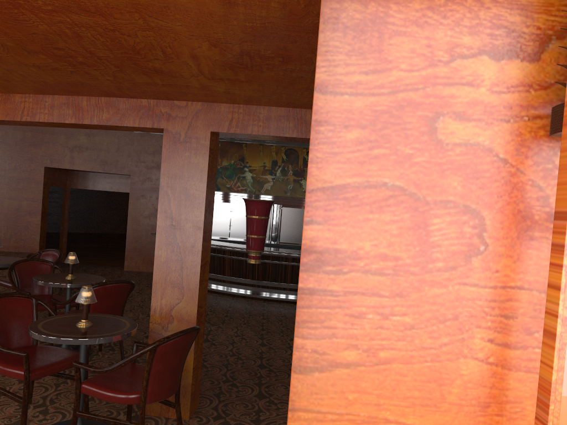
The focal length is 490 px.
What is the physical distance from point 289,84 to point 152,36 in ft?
2.89

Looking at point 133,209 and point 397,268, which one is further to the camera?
point 133,209

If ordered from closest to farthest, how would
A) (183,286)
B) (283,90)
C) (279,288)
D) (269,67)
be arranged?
(269,67), (283,90), (183,286), (279,288)

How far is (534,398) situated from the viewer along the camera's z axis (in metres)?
0.94

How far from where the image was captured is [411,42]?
92 centimetres

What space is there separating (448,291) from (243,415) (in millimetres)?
3070

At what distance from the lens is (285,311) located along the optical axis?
9190 mm

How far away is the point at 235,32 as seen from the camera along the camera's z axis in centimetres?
197

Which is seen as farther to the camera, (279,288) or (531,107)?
(279,288)

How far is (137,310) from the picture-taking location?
8.38 meters

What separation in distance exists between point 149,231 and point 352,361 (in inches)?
480

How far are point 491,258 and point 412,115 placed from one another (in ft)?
1.01

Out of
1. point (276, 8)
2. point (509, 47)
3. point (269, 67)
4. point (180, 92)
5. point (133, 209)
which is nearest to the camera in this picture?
point (509, 47)

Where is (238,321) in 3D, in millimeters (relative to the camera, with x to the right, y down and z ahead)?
(-748, 1699, 8135)

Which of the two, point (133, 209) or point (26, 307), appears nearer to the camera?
point (26, 307)

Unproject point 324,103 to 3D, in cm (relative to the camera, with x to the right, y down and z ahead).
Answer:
(8, -22, 93)

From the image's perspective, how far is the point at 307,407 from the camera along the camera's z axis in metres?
0.95

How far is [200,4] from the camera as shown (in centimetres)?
172

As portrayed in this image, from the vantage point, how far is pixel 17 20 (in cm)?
203

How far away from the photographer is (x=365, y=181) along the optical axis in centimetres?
93

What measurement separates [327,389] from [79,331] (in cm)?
243

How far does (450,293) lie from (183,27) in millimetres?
1543

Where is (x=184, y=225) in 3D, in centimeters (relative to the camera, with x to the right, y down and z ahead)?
(-70, 4, 346)
